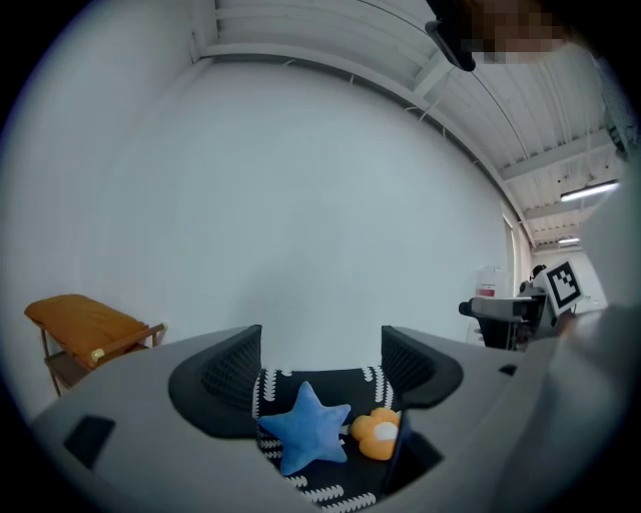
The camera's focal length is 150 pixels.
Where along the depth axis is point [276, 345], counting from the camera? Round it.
Point [276, 345] sits about 58 centimetres away.
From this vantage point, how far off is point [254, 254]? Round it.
Around 59 centimetres.
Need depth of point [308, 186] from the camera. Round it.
Approximately 67 centimetres.
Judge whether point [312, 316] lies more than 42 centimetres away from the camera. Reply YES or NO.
YES
